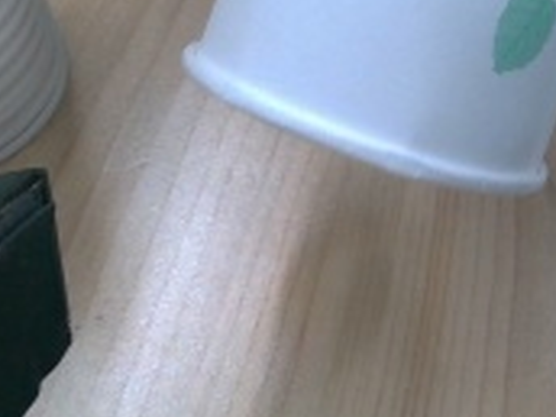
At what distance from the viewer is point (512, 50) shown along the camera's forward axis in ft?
0.34

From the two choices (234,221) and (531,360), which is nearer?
(531,360)

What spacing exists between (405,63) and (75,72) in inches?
5.36

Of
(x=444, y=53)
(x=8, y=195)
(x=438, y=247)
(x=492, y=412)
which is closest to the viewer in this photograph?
(x=8, y=195)

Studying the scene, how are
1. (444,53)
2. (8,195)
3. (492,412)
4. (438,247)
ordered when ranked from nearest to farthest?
(8,195)
(444,53)
(492,412)
(438,247)

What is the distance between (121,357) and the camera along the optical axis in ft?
0.55

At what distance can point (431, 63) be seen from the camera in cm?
10.3

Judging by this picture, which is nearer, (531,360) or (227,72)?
(227,72)

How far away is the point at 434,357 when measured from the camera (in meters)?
0.16

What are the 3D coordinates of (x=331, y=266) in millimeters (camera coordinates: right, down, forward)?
(14, 15, 177)

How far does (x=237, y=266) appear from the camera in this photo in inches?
7.02

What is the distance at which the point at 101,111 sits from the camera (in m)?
0.21

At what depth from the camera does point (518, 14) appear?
102mm

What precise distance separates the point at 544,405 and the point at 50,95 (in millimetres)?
153

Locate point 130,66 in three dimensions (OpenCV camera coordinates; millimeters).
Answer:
(-43, -42, 214)

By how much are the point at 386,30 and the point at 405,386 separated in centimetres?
9.0

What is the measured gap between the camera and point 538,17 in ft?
0.34

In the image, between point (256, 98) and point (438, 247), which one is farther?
point (438, 247)

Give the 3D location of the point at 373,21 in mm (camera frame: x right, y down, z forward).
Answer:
(14, -28, 102)

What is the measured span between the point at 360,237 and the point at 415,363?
0.117 ft

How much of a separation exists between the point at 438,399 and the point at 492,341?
0.066 feet

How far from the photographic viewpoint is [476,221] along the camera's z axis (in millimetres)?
181
